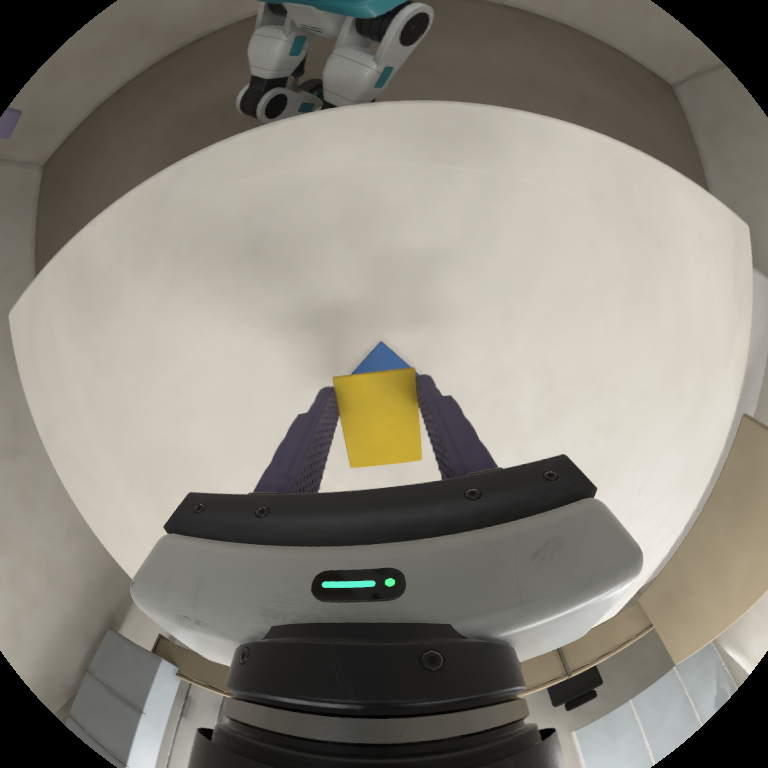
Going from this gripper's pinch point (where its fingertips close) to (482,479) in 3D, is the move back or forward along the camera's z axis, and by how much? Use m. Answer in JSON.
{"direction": "back", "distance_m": 0.135}

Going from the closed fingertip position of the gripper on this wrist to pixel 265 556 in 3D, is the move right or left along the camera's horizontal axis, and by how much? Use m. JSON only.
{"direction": "left", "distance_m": 0.022}

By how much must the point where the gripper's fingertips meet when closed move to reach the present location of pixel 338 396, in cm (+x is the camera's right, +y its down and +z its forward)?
(-2.8, 0.0, -0.4)

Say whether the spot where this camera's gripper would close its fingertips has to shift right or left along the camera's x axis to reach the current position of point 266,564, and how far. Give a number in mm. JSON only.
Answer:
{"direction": "left", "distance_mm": 21}

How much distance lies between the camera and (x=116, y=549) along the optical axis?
1.474 feet

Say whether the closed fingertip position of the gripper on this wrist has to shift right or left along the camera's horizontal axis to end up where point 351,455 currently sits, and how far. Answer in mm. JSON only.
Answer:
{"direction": "left", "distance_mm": 21}

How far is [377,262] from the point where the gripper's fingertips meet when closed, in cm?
13.7

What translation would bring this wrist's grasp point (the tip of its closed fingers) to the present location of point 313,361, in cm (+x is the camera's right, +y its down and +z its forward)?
(-6.9, -3.2, 8.2)

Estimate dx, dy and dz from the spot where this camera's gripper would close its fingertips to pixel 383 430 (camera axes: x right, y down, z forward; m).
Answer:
(0.005, 0.027, 0.006)

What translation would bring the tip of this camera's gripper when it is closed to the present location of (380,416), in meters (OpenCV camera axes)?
(0.003, 0.016, 0.002)

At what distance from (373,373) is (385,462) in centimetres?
7.6

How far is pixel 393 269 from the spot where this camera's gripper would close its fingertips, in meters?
0.133

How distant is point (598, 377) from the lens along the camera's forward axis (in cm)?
30.3

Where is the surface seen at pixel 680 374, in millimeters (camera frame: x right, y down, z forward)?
(536, -17, 306)

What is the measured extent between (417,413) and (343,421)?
0.185 feet

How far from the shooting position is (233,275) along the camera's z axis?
10.07 inches

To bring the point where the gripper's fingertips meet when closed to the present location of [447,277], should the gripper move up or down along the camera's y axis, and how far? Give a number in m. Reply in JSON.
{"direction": "up", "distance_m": 0.116}

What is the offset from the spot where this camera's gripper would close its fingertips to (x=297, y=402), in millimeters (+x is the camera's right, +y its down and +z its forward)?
(-91, 12, 96)

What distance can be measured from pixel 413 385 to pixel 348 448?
0.072 m

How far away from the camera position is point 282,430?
1.036 ft
